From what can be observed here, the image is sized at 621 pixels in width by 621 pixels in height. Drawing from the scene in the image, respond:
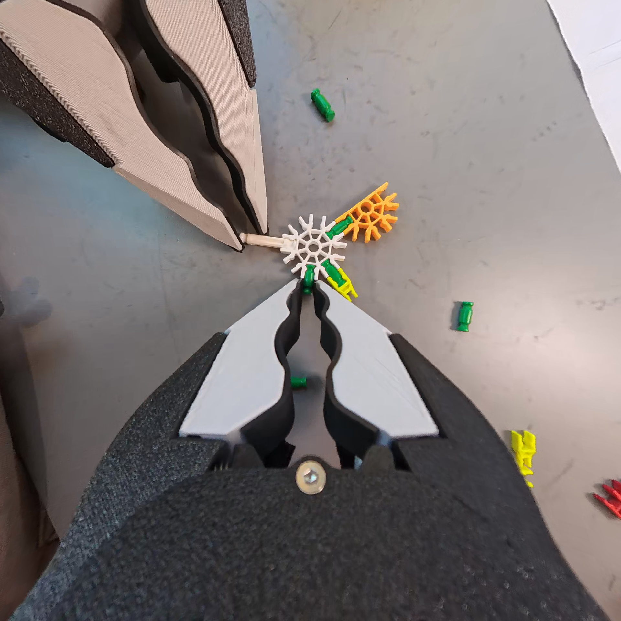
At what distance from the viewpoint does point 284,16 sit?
15.6 cm

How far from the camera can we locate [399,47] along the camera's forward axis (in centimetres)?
15.6

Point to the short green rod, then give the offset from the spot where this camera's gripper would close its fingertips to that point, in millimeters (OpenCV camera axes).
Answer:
(308, 275), offset (-1, -5, -5)

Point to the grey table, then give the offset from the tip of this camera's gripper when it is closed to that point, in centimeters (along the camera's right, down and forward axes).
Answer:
(470, 168), offset (9.6, -7.1, 0.4)

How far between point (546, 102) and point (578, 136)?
0.03 metres

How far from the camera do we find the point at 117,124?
0.303 feet

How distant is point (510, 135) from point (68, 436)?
12.63 inches

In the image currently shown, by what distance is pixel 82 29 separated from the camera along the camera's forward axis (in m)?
0.08

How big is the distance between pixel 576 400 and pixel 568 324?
46mm

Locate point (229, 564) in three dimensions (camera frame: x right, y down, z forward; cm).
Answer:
(-1.3, 4.0, 4.1)

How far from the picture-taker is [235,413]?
6.8cm

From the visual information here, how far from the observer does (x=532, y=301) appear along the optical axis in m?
0.16

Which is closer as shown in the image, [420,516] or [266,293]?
[420,516]

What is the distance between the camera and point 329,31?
15.6 cm

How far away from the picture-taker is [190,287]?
0.514ft

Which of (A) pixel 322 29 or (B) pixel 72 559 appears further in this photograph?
(A) pixel 322 29

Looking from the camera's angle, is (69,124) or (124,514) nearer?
(124,514)

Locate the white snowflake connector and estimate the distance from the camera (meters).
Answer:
[313,248], 0.154 meters

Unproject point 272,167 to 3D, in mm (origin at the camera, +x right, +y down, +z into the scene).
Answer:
(-23, -86, 157)

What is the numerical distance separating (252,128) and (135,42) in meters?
0.07
